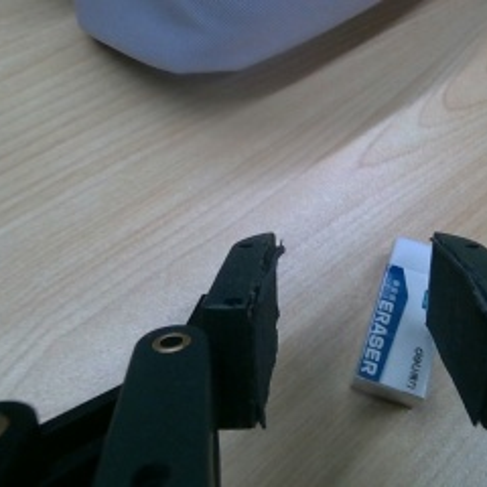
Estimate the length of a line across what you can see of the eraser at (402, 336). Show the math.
True span ~ 4.1 cm
Edges: (387, 398), (426, 244)
Span in pixels = sqrt((426 - 387)**2 + (398 - 244)**2) = 159 px
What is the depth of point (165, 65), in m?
0.144
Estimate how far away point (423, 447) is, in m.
0.109
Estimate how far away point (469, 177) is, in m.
0.154
